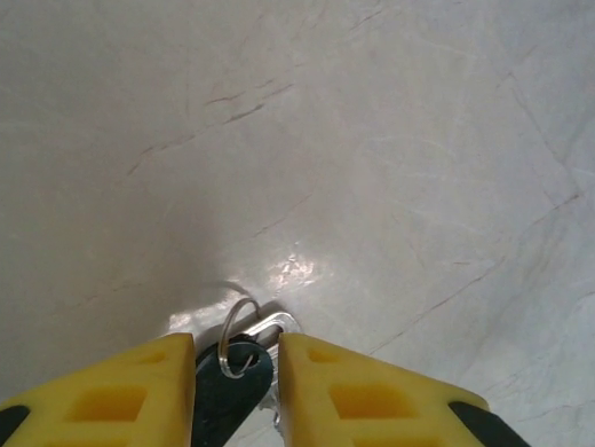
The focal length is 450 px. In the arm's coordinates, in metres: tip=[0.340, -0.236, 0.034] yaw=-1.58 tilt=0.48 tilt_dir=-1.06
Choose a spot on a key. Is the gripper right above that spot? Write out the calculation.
Key: pixel (229, 393)
Going straight down, the gripper lands at: (211, 325)
Error right in the picture ≈ 0.003 m
Error up in the picture ≈ -0.018 m
Picture right, in the arm's axes = (cos(yaw), sin(yaw)) = (cos(-1.58), sin(-1.58)) = (-0.009, -1.000)
Picture up, in the arm's axes = (-sin(yaw), cos(yaw)) = (1.000, -0.009)
Move = error right × picture right + error up × picture up = 0.003 × (-0.009, -1.000) + (-0.018) × (1.000, -0.009) = (-0.018, -0.003) m
Target = tip + move = (0.340, -0.236) + (-0.018, -0.003) = (0.322, -0.239) m
Length of the move = √((-0.018)² + (-0.003)²) = 0.018 m
Lined up (within 0.02 m)? 0.018 < 0.02, so yes
